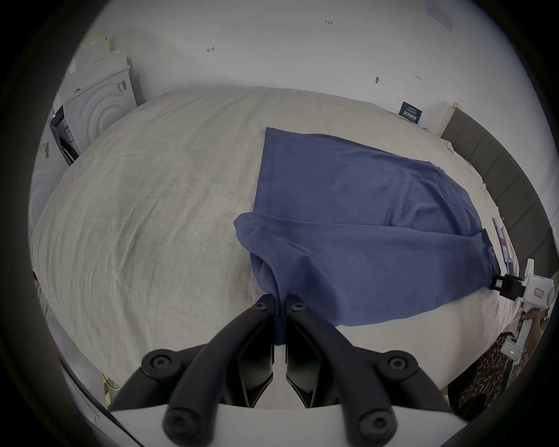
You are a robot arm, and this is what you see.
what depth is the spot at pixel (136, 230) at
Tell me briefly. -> Depth: 17.5cm.
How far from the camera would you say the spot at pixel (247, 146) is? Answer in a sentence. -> It's roughly 28.4cm from the lens.
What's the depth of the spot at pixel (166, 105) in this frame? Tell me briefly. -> 50.0cm from the camera.
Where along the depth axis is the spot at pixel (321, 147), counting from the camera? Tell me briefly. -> Around 28.9cm.
